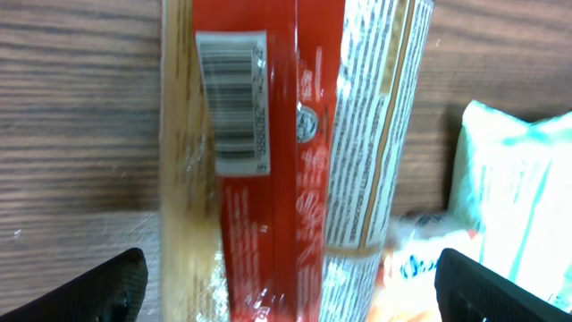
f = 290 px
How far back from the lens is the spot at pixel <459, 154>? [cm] approximately 12.7 centimetres
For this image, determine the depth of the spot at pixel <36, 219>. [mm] approximately 106 millimetres
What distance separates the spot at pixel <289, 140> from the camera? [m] approximately 0.071 metres
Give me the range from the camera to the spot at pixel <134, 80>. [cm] approximately 10.0 centimetres
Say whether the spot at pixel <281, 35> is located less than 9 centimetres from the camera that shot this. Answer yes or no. yes
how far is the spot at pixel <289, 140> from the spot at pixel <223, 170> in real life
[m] approximately 0.018 metres
